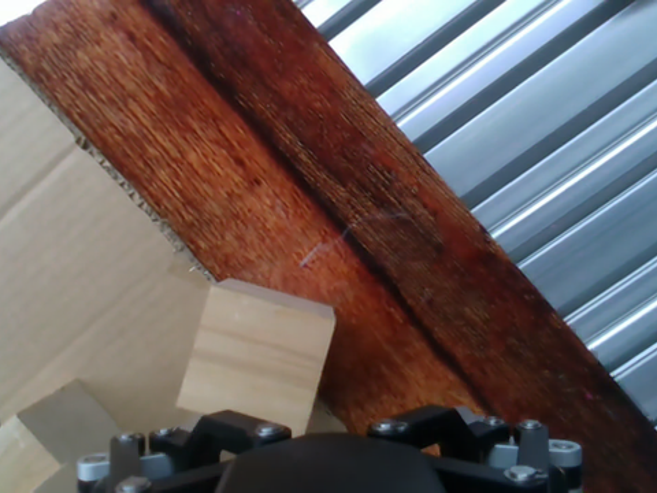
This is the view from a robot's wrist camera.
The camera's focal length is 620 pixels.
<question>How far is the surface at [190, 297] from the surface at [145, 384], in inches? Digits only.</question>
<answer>2.1</answer>
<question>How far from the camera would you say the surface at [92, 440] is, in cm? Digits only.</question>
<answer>31.6</answer>
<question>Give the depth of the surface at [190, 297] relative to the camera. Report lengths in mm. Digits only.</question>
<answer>336</answer>
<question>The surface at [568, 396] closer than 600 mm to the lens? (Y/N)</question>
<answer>Y</answer>
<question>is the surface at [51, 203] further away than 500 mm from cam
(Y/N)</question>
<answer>N</answer>
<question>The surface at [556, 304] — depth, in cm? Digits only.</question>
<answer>32.7</answer>
